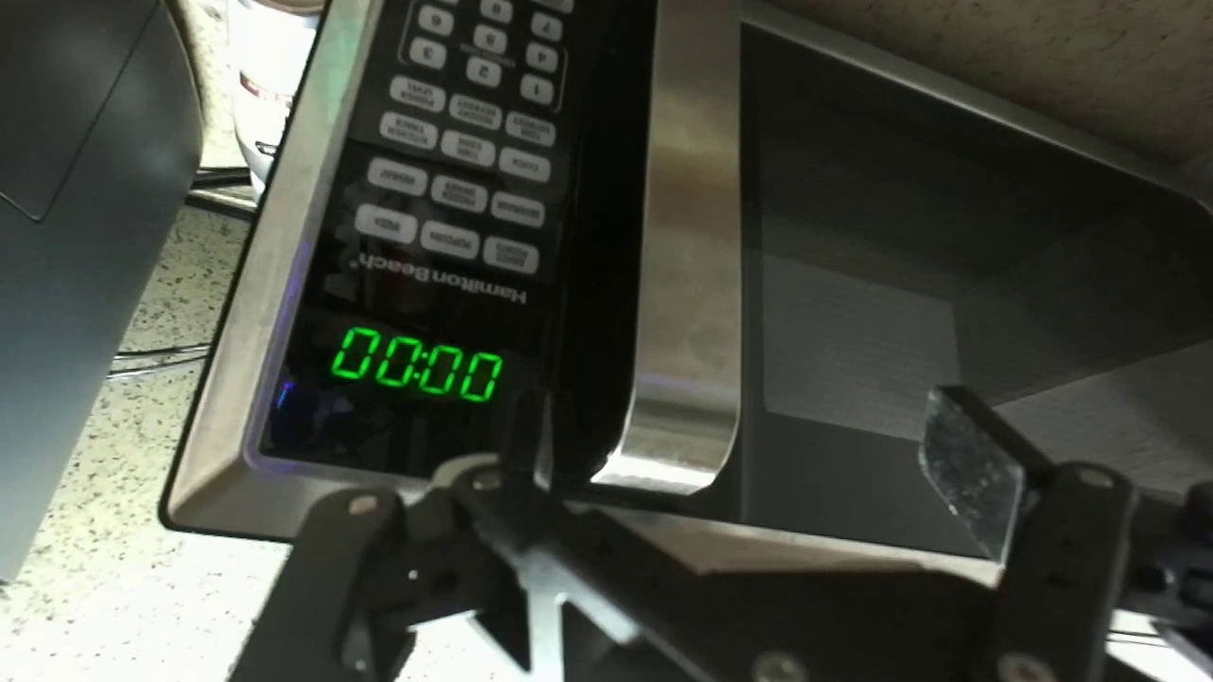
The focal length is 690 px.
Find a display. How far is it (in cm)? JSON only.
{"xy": [431, 370], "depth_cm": 19.4}
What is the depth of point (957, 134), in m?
0.361
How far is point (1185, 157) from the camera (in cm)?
41.8
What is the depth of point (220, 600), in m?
0.454
